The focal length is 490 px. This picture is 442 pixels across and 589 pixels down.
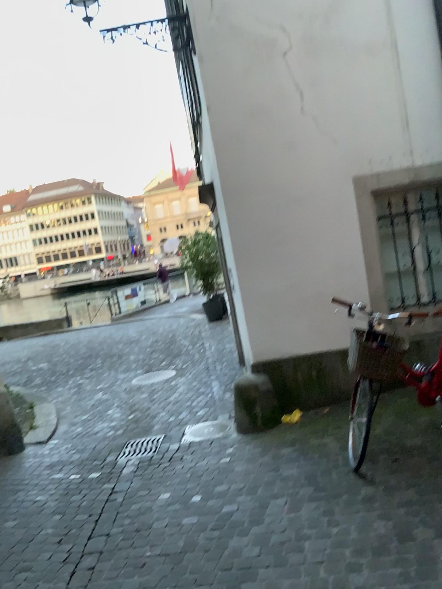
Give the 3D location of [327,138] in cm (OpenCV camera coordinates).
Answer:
(98, -138, 452)

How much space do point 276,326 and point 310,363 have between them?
51 centimetres

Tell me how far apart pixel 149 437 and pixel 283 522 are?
2.47 metres

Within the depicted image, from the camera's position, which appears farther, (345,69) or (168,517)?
(345,69)

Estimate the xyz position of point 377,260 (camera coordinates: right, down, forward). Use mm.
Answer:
(1505, -268, 4691)

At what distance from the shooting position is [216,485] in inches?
136

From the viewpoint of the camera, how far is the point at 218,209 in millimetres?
4672

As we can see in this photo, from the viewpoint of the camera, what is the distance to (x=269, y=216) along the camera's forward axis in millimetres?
4617

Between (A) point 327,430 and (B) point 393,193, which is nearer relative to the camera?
(A) point 327,430

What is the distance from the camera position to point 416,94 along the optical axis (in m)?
4.41

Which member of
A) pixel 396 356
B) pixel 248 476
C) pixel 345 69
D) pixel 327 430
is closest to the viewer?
pixel 396 356

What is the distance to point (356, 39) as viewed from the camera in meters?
4.42

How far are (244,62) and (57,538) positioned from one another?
4110 millimetres

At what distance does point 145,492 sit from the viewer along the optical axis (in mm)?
3625

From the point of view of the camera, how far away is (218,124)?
455 centimetres

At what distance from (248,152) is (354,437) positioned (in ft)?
8.96

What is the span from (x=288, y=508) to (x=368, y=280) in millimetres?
2434

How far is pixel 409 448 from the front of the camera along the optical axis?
10.9 feet

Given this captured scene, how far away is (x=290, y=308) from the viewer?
4.72 metres

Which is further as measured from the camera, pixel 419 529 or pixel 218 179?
pixel 218 179

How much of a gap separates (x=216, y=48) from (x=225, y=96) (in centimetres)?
43

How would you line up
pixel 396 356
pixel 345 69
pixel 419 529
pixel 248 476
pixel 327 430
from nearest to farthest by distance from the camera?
pixel 419 529 < pixel 396 356 < pixel 248 476 < pixel 327 430 < pixel 345 69

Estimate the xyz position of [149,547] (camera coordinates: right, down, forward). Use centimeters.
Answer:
(-40, 149, 282)
